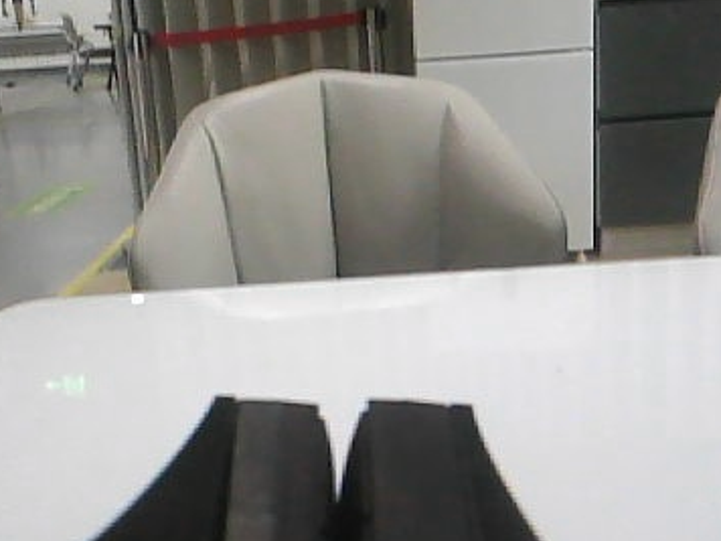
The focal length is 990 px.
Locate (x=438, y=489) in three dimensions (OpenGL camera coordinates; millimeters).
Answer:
(8, -21, -98)

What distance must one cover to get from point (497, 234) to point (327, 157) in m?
0.232

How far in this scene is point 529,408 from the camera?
63.2 cm

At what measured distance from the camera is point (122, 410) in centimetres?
68.1

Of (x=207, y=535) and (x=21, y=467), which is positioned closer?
(x=207, y=535)

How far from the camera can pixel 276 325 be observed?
2.694 ft

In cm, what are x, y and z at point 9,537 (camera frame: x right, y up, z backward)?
(-18.8, -14.3, -53.5)

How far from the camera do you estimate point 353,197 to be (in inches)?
47.10

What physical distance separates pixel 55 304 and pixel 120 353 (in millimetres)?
163

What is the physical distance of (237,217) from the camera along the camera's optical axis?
3.792 feet

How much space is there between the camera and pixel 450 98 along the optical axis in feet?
3.900

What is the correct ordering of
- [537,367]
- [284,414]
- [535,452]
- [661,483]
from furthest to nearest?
[537,367] → [535,452] → [661,483] → [284,414]

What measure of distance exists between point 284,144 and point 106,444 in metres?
0.614

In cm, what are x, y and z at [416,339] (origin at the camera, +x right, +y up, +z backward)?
(4.3, -5.3, -76.5)

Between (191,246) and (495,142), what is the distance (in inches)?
14.54

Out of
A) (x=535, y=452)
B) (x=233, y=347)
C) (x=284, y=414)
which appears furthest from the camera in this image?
(x=233, y=347)

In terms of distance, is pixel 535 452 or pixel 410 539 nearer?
pixel 410 539

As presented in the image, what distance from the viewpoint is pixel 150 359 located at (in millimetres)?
768

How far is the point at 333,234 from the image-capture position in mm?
1208

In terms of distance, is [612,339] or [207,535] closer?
[207,535]

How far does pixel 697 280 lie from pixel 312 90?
1.807 ft

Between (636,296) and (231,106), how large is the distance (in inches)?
22.59

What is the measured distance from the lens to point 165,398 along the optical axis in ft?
2.289
